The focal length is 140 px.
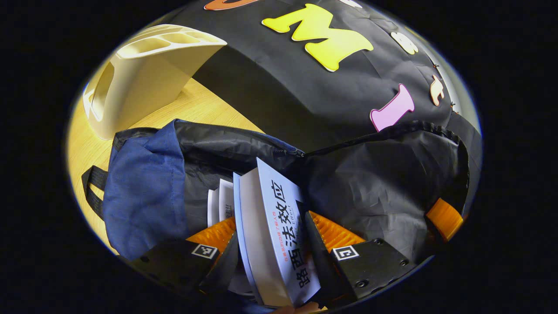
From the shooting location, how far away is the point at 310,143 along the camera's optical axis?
1.622ft

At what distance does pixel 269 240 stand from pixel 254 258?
2.5 cm

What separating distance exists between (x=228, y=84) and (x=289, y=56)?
21.7cm

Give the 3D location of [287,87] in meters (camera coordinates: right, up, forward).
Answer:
(0.027, 0.249, 0.375)

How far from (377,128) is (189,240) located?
587 millimetres

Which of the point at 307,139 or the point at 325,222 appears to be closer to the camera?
the point at 325,222

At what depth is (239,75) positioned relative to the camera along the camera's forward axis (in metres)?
0.34

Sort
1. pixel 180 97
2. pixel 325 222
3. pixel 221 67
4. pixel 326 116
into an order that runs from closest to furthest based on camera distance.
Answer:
pixel 325 222, pixel 180 97, pixel 221 67, pixel 326 116

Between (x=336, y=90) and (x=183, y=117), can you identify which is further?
(x=336, y=90)

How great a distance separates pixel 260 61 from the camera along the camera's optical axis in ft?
1.03

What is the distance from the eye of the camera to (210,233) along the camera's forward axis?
87mm

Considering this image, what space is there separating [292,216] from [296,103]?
393 millimetres

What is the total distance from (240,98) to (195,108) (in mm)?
162

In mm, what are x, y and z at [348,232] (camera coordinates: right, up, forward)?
(59, -70, 91)

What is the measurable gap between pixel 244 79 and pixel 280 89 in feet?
0.39

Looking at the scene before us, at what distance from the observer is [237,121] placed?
1.453 feet

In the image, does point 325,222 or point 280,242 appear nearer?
point 280,242

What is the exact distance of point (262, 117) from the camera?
0.45 m

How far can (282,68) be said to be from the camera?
0.33 metres

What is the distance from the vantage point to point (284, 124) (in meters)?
0.47

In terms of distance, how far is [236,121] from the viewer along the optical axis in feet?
1.45

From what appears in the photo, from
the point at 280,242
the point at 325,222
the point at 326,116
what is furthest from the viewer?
the point at 326,116

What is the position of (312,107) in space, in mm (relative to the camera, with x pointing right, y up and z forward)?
(110, 194, 418)
